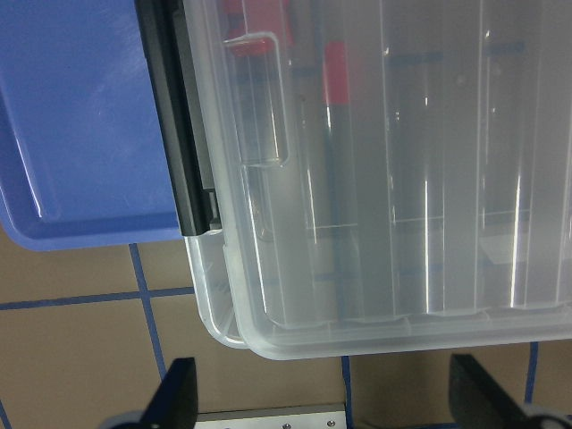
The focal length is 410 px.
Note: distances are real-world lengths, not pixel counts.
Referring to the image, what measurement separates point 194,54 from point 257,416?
0.464m

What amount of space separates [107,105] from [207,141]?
218mm

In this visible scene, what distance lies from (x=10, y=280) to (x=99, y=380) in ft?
0.551

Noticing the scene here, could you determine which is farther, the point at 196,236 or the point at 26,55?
the point at 26,55

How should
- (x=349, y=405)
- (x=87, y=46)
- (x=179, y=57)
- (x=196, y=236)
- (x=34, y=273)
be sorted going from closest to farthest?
1. (x=179, y=57)
2. (x=196, y=236)
3. (x=87, y=46)
4. (x=34, y=273)
5. (x=349, y=405)

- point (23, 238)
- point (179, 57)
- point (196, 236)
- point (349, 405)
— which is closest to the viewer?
point (179, 57)

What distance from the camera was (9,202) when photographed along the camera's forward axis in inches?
17.21

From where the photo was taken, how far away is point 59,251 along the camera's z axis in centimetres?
48.2

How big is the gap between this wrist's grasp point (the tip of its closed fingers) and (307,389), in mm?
411

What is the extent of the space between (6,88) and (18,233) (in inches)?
5.95

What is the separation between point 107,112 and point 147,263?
0.173m

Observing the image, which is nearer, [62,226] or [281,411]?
[62,226]

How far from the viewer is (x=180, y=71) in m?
0.259

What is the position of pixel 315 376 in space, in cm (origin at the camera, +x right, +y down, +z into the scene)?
(3.4, 20.5, 53.0)

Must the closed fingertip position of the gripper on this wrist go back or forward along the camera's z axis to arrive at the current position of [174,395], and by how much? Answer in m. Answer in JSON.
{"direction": "back", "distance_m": 0.040}

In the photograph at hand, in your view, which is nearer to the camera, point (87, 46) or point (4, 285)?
point (87, 46)

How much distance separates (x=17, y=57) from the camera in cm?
41.5

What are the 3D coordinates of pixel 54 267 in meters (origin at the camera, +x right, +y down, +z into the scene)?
(-0.276, 0.061, 0.488)

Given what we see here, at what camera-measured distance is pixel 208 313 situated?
0.311 metres

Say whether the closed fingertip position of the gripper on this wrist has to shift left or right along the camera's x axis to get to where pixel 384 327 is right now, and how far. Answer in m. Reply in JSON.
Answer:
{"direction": "right", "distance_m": 0.059}

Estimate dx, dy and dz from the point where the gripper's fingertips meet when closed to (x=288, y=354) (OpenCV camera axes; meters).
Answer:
(-0.013, 0.044, 0.143)

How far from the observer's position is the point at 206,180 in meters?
0.282

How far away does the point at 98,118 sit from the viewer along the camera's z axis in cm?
43.3

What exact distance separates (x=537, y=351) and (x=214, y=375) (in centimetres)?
40.8

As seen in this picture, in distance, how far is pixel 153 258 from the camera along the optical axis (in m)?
0.483

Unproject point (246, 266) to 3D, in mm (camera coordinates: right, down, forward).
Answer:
(-30, 36, 292)

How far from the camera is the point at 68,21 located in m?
0.405
